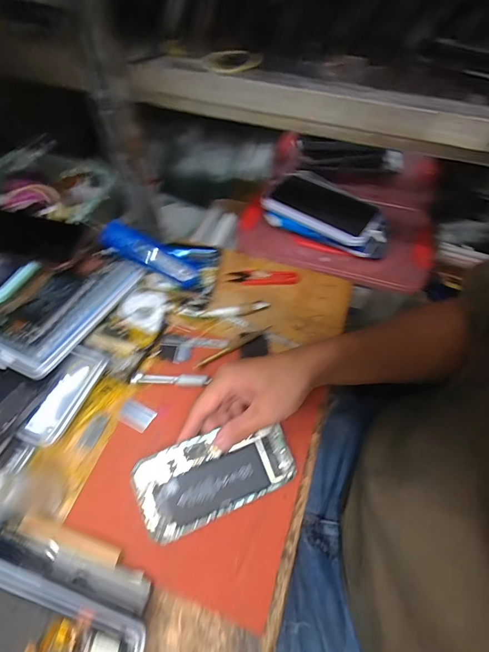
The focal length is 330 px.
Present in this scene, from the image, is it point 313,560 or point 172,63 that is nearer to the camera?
point 172,63

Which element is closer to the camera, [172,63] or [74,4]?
[74,4]

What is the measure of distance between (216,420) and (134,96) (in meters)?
0.353

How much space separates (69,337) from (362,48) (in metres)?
0.417

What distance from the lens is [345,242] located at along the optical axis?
495 millimetres

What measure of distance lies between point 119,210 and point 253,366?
329 mm

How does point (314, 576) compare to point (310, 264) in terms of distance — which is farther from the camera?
point (310, 264)

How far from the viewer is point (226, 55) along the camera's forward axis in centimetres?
32.1

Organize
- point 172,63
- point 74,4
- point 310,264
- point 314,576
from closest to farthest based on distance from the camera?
point 74,4 → point 172,63 → point 314,576 → point 310,264

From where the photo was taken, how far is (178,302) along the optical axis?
17.34 inches

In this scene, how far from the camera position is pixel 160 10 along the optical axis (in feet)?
1.103

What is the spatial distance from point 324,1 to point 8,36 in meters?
0.332

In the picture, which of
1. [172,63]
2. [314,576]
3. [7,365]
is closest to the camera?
[172,63]

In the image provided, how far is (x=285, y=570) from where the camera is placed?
0.301 m

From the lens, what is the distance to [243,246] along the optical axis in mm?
561

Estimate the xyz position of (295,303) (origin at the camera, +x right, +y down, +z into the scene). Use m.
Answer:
(0.071, -0.031, 0.458)

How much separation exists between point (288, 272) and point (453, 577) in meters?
0.360

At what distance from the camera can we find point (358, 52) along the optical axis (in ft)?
1.046

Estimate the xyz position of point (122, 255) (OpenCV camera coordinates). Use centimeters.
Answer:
(-16.1, -9.3, 43.9)

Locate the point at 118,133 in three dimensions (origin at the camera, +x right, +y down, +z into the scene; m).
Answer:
(-0.139, -0.213, 0.369)

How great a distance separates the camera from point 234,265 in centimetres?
48.9

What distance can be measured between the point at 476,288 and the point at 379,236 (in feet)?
0.590

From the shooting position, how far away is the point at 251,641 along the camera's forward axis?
27.6 cm
